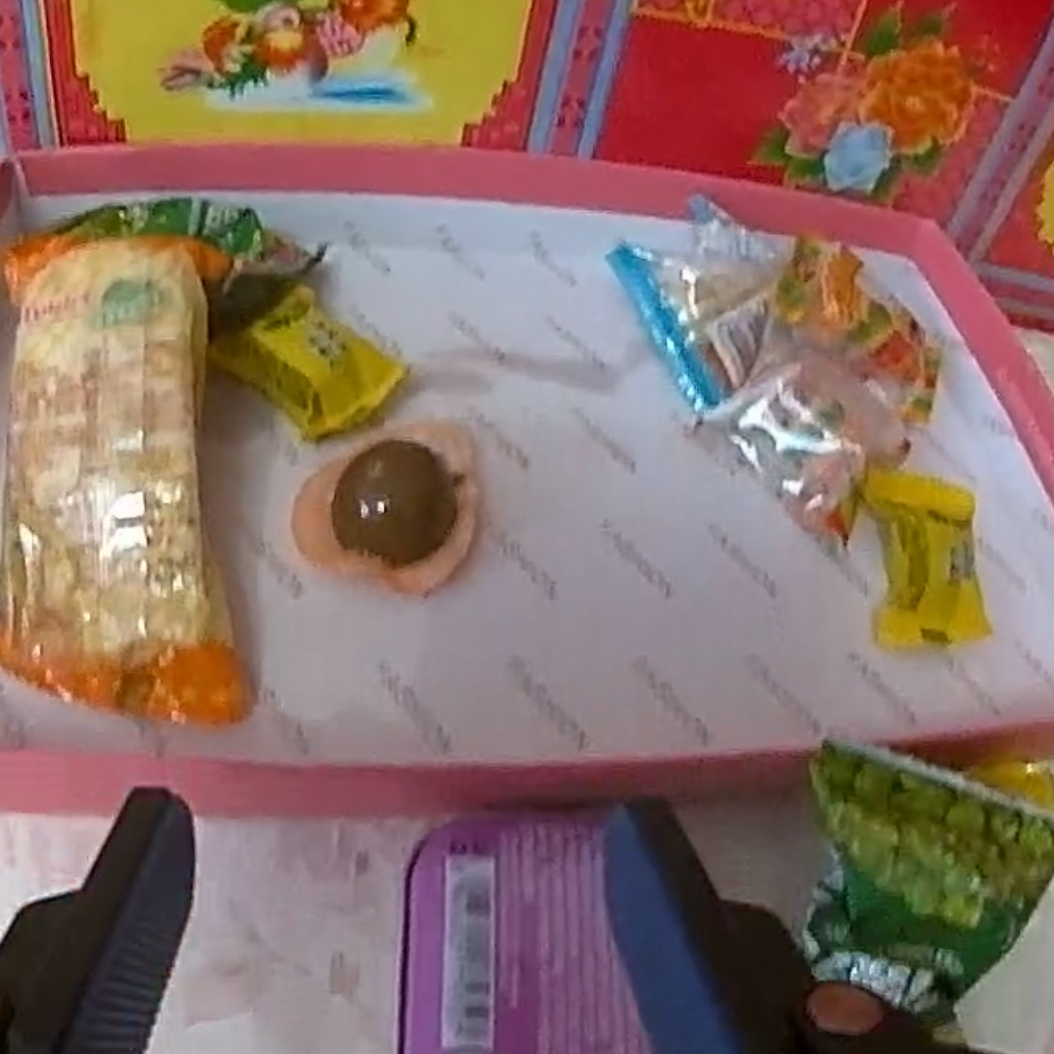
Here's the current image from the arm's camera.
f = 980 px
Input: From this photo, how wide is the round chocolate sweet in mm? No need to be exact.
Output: I'd put it at 25mm.
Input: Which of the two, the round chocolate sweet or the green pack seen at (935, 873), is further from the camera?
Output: The round chocolate sweet is further.
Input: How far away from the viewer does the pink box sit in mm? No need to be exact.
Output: The depth is 203mm.
